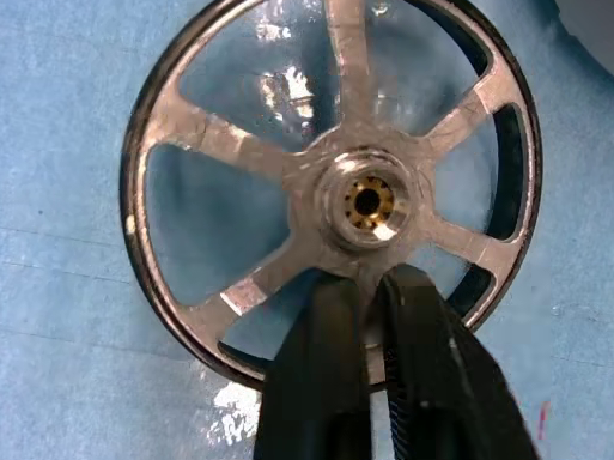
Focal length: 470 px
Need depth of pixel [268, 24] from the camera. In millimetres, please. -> 108 millimetres
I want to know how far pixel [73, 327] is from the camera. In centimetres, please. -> 12.2 centimetres
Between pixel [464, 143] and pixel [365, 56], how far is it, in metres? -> 0.041 metres
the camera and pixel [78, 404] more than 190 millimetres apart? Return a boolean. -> False
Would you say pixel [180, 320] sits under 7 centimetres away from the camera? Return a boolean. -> False
